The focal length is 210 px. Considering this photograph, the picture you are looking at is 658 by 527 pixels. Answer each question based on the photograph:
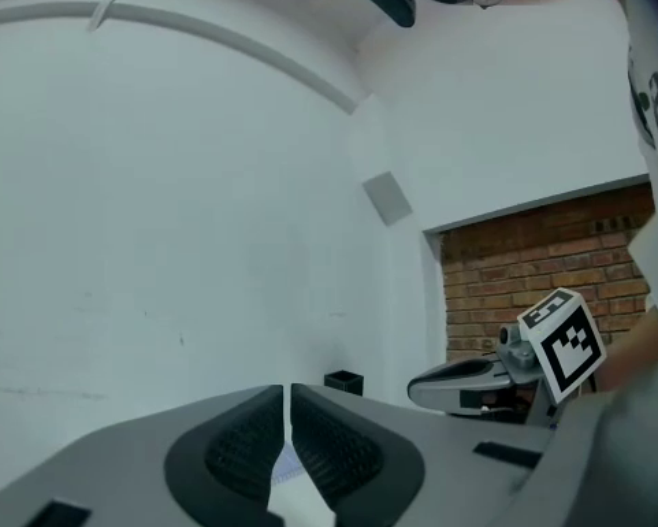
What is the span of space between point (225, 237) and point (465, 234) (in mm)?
1089

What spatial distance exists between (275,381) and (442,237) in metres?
1.060

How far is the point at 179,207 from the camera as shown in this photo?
40.9 centimetres

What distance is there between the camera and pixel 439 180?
0.947 meters

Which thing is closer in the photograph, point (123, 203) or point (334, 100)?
point (123, 203)

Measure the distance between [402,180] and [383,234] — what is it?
0.275m

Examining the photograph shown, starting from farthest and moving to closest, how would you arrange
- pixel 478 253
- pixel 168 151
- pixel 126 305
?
pixel 478 253
pixel 168 151
pixel 126 305

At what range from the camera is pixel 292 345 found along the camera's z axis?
0.551 metres

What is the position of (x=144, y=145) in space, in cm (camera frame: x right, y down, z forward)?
(-44.1, -31.6, 36.0)

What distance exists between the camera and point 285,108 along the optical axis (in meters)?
0.742

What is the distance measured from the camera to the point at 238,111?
0.580 m

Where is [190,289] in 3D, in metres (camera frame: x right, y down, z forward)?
(-0.307, 0.054, 0.394)

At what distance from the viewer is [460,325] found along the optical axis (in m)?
0.950

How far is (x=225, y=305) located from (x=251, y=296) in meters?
0.074

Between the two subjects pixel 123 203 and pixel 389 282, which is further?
pixel 389 282

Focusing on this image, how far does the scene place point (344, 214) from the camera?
843mm

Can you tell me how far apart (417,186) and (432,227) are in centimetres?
22.4

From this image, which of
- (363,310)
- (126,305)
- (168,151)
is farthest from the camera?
(363,310)

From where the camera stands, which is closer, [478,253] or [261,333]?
[261,333]

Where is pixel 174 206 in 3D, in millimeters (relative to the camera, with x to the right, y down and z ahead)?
(-357, -147, 400)

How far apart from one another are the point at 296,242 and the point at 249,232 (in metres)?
0.155

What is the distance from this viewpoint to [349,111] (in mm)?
1099

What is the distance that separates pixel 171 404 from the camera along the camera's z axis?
11.86 inches
